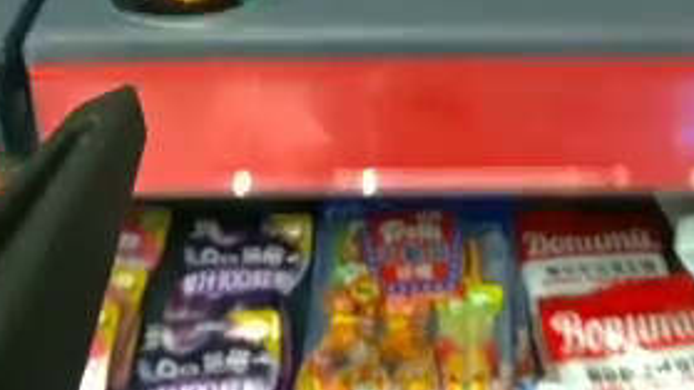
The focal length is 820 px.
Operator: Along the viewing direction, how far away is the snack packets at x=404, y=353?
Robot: Approximately 0.595 m.
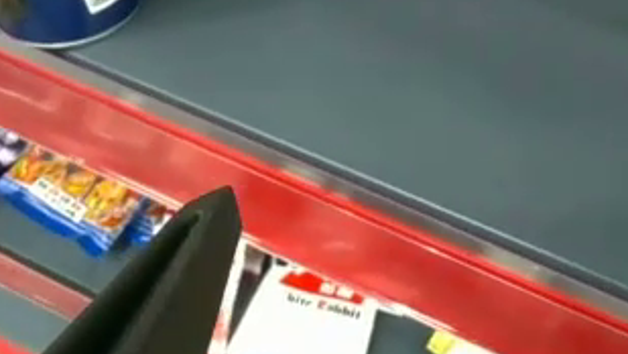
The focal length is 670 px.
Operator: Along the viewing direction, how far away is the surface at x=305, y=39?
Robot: Approximately 0.319 m.
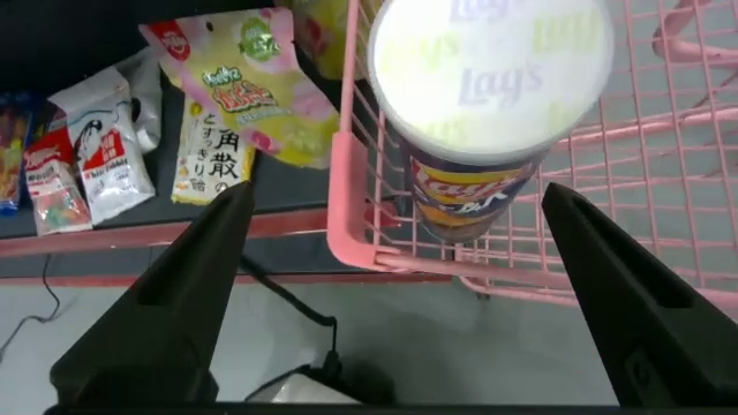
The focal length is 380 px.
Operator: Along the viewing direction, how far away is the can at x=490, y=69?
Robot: Approximately 0.106 m.
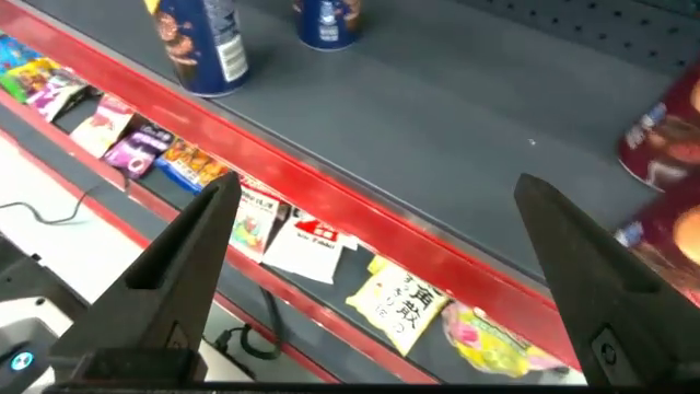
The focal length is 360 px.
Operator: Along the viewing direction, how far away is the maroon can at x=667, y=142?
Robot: Approximately 0.259 m.
